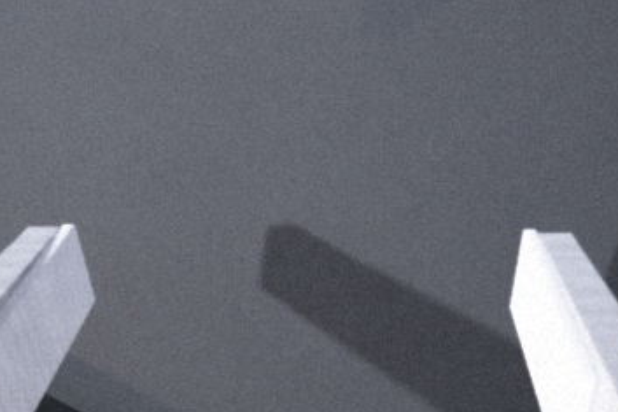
quick check: the spot at (443,39) left or right of the tool tip
Answer:
Right
Is the tray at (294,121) within a radius of 20 mm around the gripper fingertips? (Y/N)
Answer:
N
Determine the axial distance between the fingertips and the spot at (443,39). Use mm.
Answer:
Approximately 30 mm
